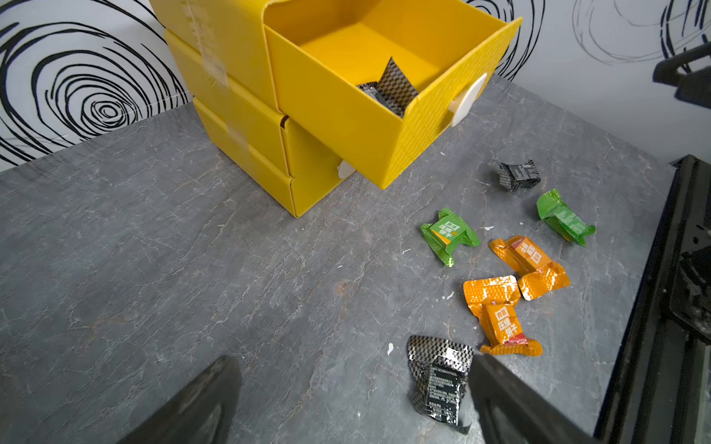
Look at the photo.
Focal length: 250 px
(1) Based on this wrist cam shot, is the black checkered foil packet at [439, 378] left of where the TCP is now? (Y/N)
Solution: N.
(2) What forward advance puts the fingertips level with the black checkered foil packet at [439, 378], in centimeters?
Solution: 9.2cm.
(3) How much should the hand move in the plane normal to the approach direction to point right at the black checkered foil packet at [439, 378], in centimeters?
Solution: Right 8.6cm / down 15.0cm.
